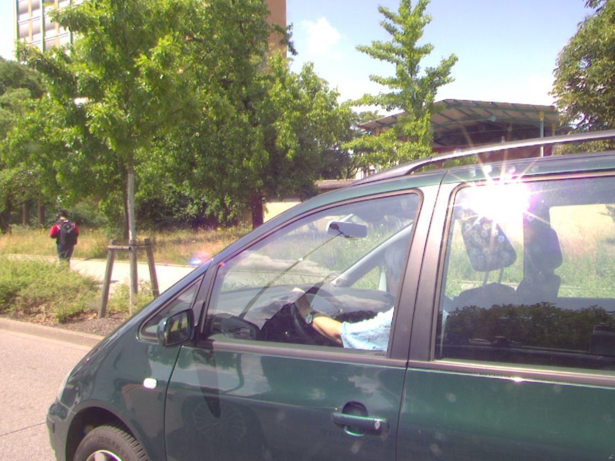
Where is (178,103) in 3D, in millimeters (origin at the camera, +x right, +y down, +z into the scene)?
(-1949, -1862, 8301)

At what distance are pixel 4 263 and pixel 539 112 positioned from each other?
37.5 m

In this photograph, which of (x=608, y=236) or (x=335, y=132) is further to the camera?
(x=335, y=132)

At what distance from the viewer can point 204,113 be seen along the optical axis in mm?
8871

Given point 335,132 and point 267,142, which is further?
point 267,142

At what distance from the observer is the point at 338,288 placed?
11.3 feet

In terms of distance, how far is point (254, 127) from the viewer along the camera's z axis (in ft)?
75.2

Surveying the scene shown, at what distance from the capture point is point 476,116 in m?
47.4

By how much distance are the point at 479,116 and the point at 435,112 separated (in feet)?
111

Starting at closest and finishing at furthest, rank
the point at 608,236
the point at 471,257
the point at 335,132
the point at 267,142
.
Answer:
the point at 608,236
the point at 471,257
the point at 335,132
the point at 267,142

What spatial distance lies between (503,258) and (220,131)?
20.7 metres

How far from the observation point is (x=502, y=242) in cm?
167

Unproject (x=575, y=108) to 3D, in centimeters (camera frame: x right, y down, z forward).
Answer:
(745, -325, 1398)

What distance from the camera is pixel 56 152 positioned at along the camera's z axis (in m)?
19.4

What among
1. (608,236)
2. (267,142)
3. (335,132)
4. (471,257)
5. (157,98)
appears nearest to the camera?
(608,236)

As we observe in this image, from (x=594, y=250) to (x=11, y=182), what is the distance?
1194 inches

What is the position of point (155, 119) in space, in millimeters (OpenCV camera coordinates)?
(-2227, -1579, 8102)

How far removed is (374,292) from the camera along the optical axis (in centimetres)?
337

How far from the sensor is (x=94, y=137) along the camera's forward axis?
26.1ft

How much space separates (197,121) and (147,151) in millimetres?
1063

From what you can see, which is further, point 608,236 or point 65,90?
point 65,90

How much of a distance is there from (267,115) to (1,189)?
15.2m

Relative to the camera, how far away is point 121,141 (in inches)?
301
